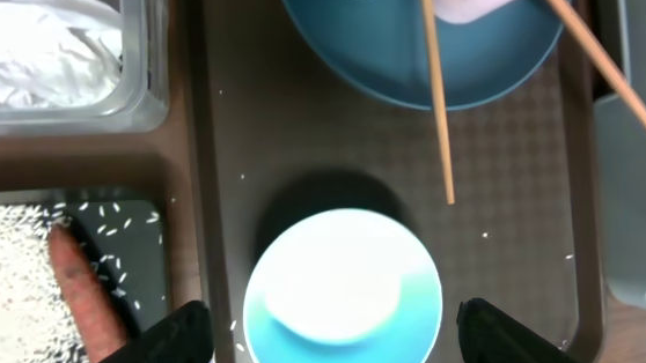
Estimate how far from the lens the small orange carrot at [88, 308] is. approximately 22 cm
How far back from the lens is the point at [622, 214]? approximately 28 cm
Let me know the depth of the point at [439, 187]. approximately 28 cm
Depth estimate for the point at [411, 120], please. approximately 28 cm
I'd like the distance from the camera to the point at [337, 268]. approximately 26 cm
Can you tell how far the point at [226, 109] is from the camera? approximately 26 cm
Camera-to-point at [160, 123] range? approximately 25 cm
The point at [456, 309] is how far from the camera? approximately 28 cm
